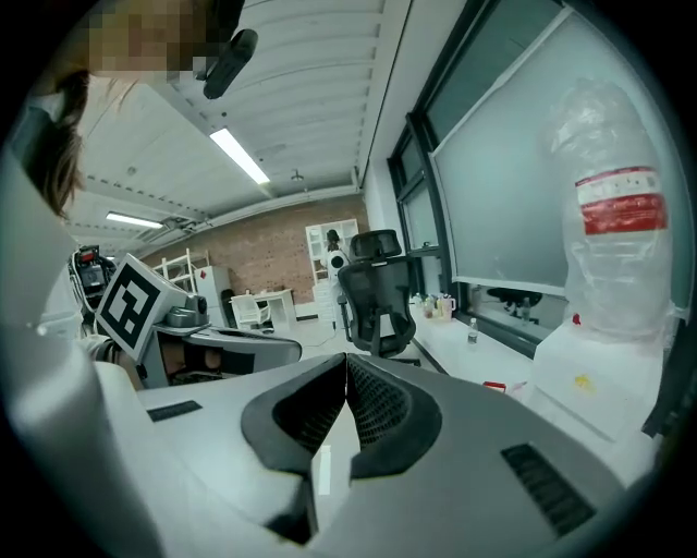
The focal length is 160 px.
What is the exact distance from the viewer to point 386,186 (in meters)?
2.283

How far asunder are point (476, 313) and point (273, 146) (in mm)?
3152

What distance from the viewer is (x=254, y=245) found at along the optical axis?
10.598ft

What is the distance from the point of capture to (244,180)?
233.0cm

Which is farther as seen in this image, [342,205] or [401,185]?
[342,205]

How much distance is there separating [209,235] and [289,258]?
2110mm

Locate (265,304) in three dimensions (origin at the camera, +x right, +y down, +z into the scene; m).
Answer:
(-1.592, 0.550, 2.896)

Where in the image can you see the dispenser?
(592, 376)

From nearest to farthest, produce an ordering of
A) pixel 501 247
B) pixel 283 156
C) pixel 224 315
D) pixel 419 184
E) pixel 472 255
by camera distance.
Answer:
pixel 501 247 → pixel 472 255 → pixel 419 184 → pixel 283 156 → pixel 224 315

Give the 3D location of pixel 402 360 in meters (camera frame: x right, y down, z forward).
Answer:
(0.491, 0.780, 1.379)

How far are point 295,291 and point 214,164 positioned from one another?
269.6 cm

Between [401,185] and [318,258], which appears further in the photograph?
[318,258]

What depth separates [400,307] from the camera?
1107 millimetres

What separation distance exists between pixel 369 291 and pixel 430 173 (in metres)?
1.284

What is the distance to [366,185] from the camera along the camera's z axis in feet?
9.589

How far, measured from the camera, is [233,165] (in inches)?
73.36

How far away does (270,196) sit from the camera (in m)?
2.957

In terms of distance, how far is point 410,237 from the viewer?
225.4 centimetres
